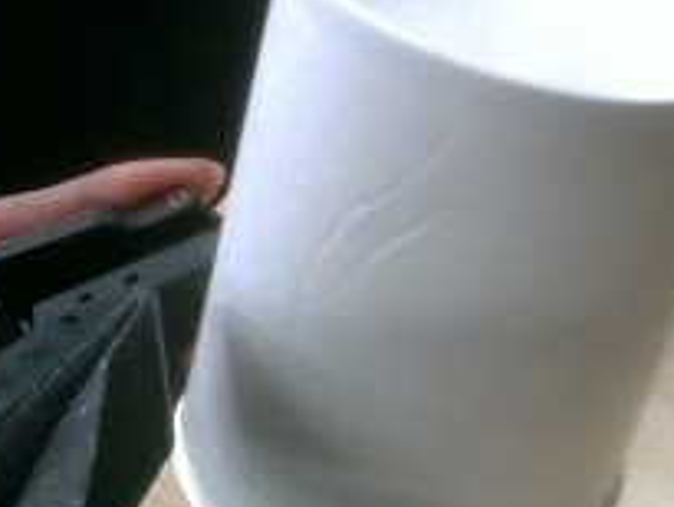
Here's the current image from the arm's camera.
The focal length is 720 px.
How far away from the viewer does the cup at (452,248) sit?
around 7.7cm
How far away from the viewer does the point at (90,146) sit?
around 131.6cm
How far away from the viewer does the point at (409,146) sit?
around 7.4cm
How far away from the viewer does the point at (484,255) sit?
around 7.6cm
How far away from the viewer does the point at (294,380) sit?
around 9.6cm
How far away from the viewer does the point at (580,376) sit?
around 8.6cm
